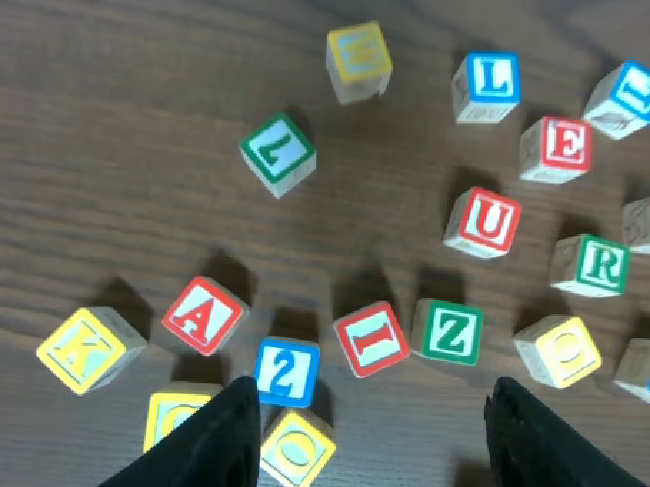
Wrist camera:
For this image, determine the depth of the point at (356, 112). Roughly is fine. Answer: That's 11 in.
Give the depth of the point at (9, 184) relative to the camera. Roughly is fine. Answer: 11 in from the camera.
Assess if the point at (139, 77) is at a larger distance from the camera than the point at (602, 263). Answer: Yep.
So how far away from us is the point at (287, 213) in this picture? Roughly is fine. Answer: 11 in.
How far away does the point at (320, 136) sit from the point where this was shot? Roughly is fine. Answer: It's about 11 in away.
